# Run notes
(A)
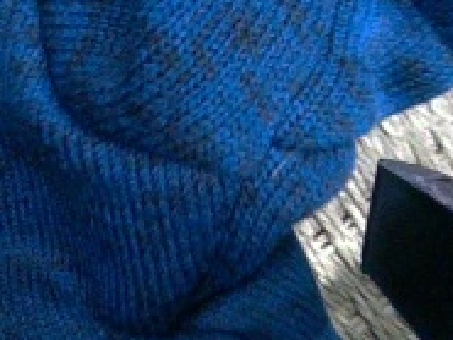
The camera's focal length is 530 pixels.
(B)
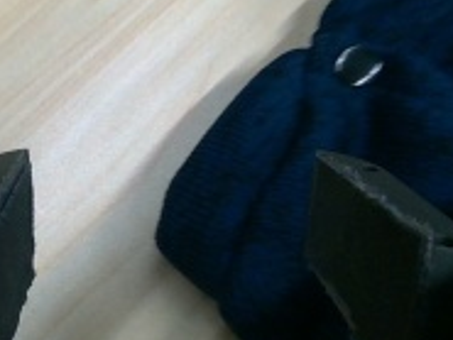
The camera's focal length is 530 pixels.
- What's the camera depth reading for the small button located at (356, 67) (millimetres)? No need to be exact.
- approximately 166 mm
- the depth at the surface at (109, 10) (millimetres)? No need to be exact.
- approximately 179 mm
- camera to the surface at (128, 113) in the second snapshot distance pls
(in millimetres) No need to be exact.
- approximately 167 mm
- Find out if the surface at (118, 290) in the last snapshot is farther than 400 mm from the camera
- no
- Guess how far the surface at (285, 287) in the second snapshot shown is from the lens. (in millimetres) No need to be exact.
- approximately 130 mm
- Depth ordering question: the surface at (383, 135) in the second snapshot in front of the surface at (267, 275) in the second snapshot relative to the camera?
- no
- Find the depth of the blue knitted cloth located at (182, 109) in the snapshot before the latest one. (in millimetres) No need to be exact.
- approximately 103 mm
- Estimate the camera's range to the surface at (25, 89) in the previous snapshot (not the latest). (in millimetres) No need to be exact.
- approximately 108 mm
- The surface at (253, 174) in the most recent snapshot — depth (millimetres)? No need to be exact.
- approximately 138 mm
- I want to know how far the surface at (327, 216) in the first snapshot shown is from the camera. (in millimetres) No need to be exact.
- approximately 190 mm
